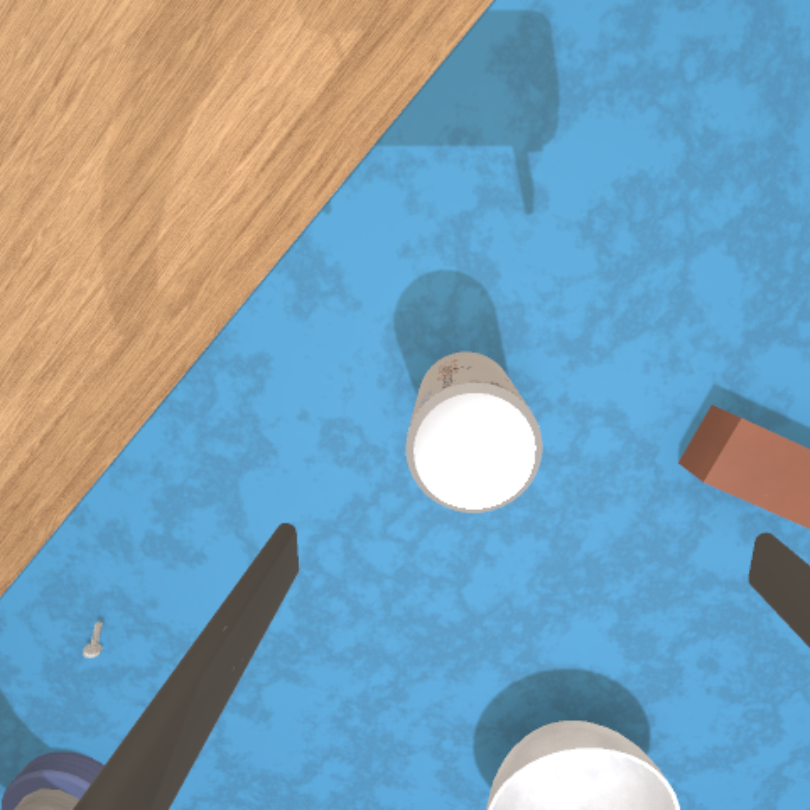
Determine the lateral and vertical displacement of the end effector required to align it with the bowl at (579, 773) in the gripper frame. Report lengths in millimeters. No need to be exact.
right 89 and down 348
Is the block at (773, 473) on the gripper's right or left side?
right
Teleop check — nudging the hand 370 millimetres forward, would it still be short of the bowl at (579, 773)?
Nope.
